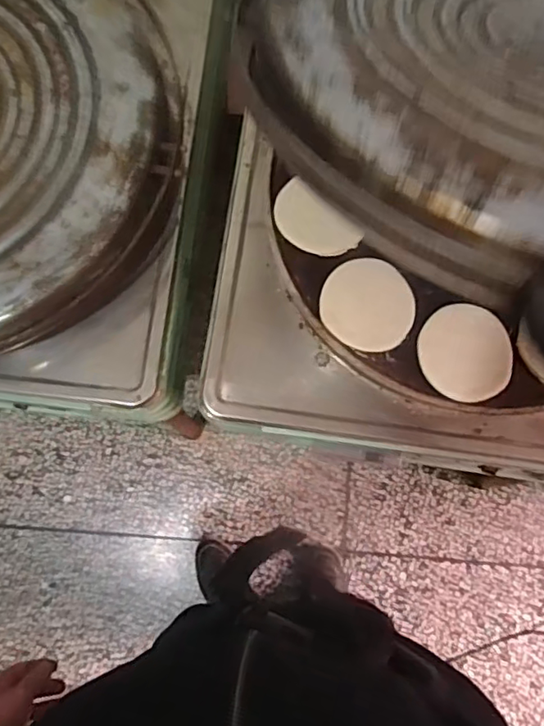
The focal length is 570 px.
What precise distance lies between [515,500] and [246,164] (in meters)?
1.042

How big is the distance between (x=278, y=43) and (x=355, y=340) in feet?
1.113

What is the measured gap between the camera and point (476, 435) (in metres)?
0.740

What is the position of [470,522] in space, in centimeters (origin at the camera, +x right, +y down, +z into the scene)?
(47.7, 38.2, 137.6)

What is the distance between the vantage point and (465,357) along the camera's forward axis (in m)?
0.700

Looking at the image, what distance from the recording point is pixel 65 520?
1381 millimetres

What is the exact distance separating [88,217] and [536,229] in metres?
0.490

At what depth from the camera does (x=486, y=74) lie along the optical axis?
1.599 feet

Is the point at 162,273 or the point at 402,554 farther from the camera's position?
the point at 402,554

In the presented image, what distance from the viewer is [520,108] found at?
0.463 metres

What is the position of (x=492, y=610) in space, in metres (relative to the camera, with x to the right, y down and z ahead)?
(0.516, 0.578, 1.341)

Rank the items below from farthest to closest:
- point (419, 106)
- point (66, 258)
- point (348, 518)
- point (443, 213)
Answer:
1. point (348, 518)
2. point (66, 258)
3. point (419, 106)
4. point (443, 213)

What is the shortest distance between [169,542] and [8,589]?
38.5 centimetres

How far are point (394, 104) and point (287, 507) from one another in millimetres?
1081

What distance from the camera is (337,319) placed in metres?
0.707

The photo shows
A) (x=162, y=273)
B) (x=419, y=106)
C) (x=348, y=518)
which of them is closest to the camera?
(x=419, y=106)

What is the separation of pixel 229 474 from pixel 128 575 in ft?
1.101

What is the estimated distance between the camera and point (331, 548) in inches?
52.76

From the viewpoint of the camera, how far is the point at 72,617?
1335 mm

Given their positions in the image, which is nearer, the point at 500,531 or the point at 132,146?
the point at 132,146

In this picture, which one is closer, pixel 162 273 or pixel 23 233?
pixel 23 233

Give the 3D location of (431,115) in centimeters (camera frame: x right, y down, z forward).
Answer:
(12.2, -18.9, 43.8)

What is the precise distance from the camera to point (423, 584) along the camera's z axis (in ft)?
4.446
